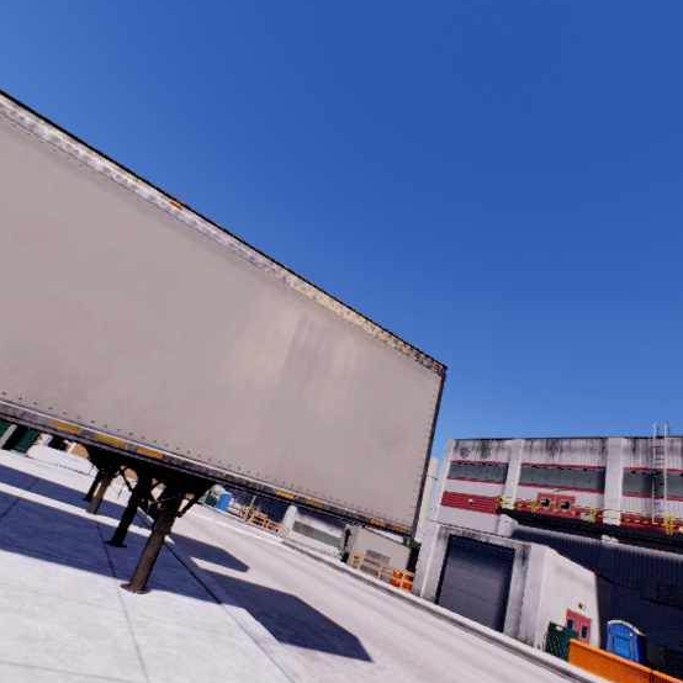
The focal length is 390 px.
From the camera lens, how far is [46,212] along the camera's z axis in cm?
408

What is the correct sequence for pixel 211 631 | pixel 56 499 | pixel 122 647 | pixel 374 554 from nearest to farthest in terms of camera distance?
1. pixel 122 647
2. pixel 211 631
3. pixel 56 499
4. pixel 374 554

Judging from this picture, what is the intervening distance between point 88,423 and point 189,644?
218 cm

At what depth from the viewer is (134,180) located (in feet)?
15.3

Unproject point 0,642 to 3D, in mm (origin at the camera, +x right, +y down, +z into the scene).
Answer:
(-1854, 1647, 2130)

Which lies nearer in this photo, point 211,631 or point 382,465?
point 211,631

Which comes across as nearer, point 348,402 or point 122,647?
point 122,647

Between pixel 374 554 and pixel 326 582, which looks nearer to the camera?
pixel 326 582

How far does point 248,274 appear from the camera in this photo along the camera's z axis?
5144 millimetres

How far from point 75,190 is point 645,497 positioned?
33.4 metres

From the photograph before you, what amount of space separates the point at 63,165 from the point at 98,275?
1182 mm

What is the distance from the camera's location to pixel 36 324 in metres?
3.83

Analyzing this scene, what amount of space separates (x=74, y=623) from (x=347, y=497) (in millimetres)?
3186

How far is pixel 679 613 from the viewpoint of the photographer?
68.7ft

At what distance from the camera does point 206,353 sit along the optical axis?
182 inches

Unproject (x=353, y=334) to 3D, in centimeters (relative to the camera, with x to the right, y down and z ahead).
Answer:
(18, -8, 587)

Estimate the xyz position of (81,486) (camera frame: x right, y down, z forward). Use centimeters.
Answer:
(-835, 471, 1278)

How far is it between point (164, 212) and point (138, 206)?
266mm

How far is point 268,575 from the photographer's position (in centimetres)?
1091

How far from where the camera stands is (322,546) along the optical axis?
59.2m

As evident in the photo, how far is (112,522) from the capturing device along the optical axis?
7.82 m

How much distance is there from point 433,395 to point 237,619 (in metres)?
4.15

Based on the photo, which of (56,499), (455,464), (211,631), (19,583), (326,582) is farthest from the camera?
(455,464)
